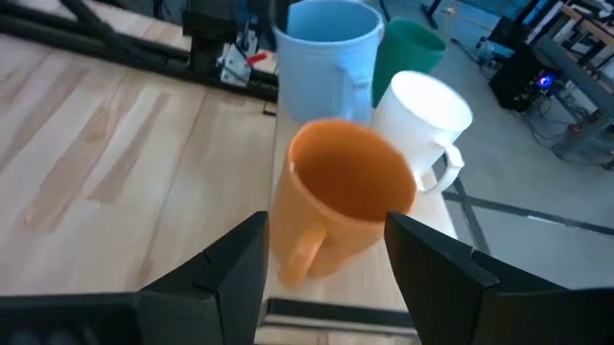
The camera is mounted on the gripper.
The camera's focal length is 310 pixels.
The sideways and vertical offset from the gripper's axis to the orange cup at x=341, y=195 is 1.8 cm to the right and 5.1 cm down.
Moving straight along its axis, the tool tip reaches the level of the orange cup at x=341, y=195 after 13.1 cm.
